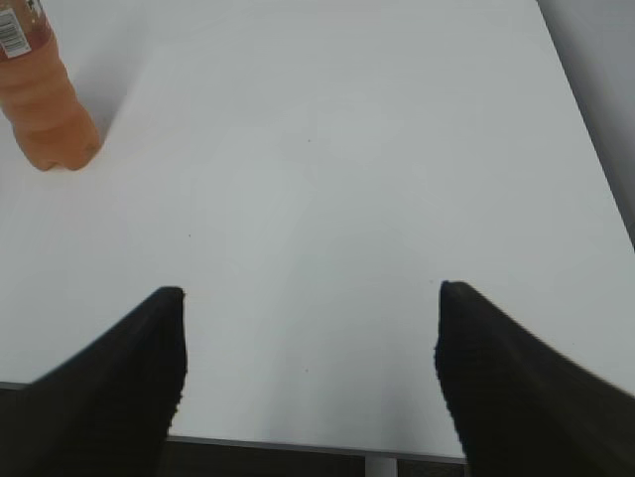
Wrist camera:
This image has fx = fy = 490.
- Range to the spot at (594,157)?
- 476mm
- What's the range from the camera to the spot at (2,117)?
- 462mm
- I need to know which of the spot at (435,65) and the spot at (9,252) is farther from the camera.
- the spot at (435,65)
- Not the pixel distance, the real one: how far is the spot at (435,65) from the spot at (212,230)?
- 321mm
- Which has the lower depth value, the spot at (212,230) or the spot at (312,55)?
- the spot at (212,230)
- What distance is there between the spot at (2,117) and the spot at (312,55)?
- 315mm
